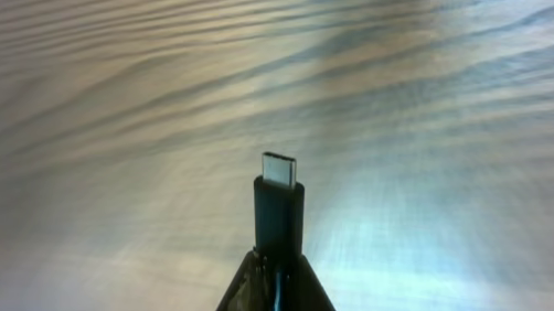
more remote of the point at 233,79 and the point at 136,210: The point at 136,210.
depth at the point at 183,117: 18.6 cm.
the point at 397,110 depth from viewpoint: 15.0 cm.
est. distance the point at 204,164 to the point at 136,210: 6.4 cm.
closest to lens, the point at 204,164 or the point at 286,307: The point at 286,307.
